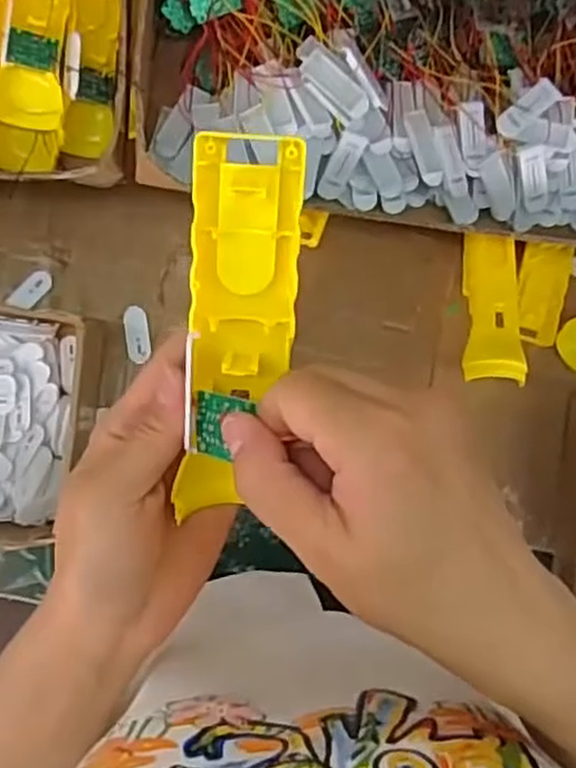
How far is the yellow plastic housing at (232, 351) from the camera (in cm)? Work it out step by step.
Edges: (249, 135), (229, 505)
Physical size: about 15.1 cm
Size in pixels = sqrt((249 - 229)^2 + (505 - 135)^2) = 371 px
Focal length: about 730 px
Distance = focal length * physical size / size in pixels = 730 * 15.1 / 371 = 29.7 cm
